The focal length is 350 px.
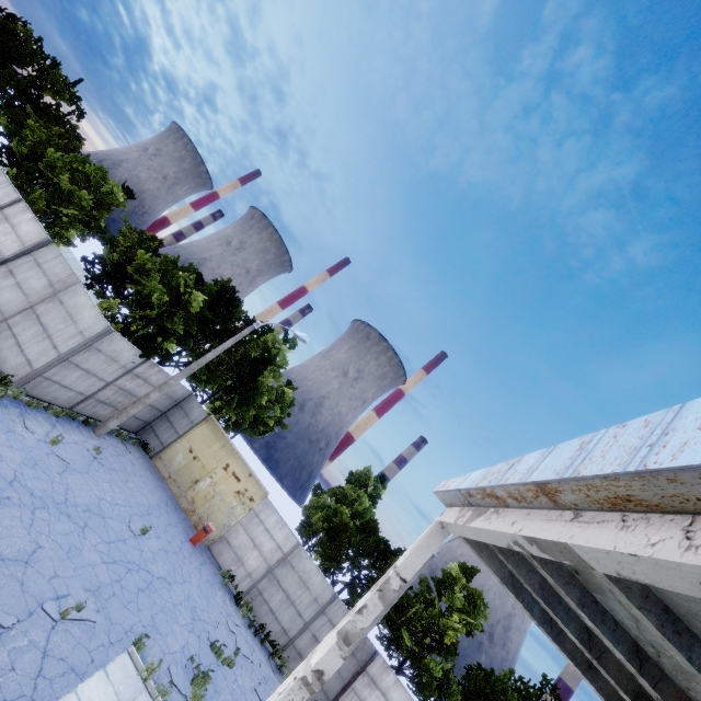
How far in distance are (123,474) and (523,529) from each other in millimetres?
16883

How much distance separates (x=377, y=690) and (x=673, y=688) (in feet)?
54.2

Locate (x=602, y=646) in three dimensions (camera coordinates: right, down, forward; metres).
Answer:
(3.96, 4.65, 5.50)

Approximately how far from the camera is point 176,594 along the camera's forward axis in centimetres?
1277

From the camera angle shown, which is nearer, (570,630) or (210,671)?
(570,630)

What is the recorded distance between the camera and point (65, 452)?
495 inches

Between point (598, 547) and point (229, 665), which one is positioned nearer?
point (598, 547)

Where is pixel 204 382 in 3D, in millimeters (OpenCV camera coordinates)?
(-8461, 1870, 20281)

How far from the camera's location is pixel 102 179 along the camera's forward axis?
18.5m

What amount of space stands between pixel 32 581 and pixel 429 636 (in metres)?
20.5

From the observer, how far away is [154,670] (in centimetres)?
884

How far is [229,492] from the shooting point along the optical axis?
19.2 metres

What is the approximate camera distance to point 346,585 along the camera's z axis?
20.8 m

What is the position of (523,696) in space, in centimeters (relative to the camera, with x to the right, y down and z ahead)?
(827, 1656, 1680)

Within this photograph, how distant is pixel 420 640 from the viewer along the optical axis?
61.7 feet

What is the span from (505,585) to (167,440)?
1900 cm

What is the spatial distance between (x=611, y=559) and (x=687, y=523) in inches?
26.9

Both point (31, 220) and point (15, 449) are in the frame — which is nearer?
point (15, 449)

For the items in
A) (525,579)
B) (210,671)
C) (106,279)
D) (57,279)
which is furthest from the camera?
(106,279)

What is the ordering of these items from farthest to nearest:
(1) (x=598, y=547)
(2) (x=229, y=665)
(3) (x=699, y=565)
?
(2) (x=229, y=665)
(1) (x=598, y=547)
(3) (x=699, y=565)

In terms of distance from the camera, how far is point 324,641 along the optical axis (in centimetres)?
634

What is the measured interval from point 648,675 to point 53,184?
88.2 feet

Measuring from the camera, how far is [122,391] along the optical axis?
16.6 meters
